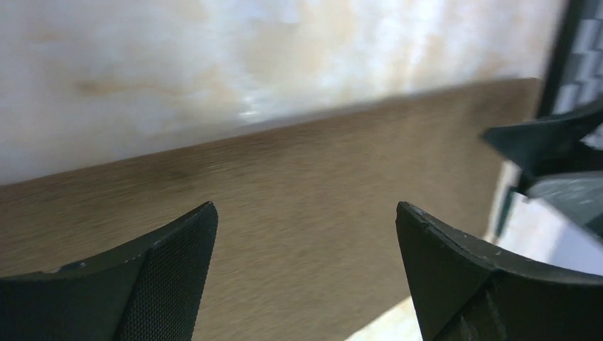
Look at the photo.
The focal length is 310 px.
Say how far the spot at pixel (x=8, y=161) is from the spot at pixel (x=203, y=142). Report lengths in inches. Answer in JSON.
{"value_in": 3.1}
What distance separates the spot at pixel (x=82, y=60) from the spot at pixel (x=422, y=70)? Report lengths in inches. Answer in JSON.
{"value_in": 8.9}
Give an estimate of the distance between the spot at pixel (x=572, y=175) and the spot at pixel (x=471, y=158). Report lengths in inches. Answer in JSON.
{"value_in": 5.6}
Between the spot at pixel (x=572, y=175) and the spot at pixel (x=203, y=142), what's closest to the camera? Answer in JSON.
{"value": "spot at pixel (x=203, y=142)"}
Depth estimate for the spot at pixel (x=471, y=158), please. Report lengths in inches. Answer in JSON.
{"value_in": 13.3}
